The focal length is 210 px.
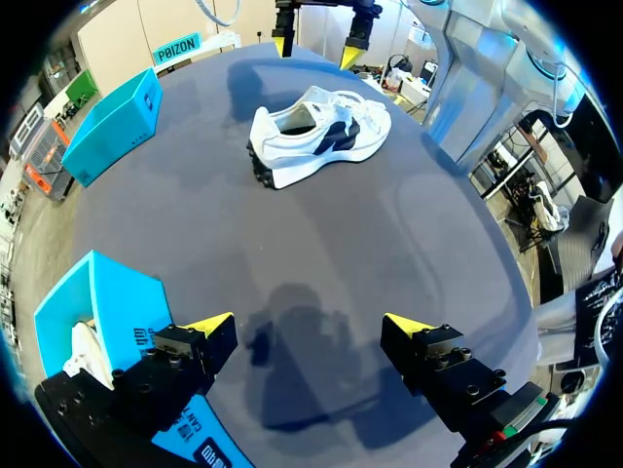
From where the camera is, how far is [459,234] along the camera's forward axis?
307 mm

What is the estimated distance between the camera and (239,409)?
0.632 feet

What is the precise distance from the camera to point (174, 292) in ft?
0.814

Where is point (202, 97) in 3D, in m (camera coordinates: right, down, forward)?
(-0.317, -0.417, 0.443)

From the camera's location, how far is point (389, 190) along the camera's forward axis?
0.330 meters

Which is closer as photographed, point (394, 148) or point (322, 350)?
point (322, 350)

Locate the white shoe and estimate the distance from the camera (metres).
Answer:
[320,131], 0.259 metres

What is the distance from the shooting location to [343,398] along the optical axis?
208 millimetres

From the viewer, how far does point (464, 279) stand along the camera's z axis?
0.275 metres

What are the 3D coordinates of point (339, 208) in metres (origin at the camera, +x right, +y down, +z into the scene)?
(0.045, -0.047, 0.311)

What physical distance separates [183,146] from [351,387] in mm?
537

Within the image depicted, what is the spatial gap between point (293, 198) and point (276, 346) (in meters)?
0.215

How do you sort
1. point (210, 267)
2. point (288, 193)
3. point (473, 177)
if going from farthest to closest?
1. point (473, 177)
2. point (288, 193)
3. point (210, 267)

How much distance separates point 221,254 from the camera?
0.274 metres

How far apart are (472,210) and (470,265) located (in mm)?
129

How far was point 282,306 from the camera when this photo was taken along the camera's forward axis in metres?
0.253

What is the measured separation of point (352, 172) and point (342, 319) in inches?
9.46

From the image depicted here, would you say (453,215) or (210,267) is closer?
(210,267)
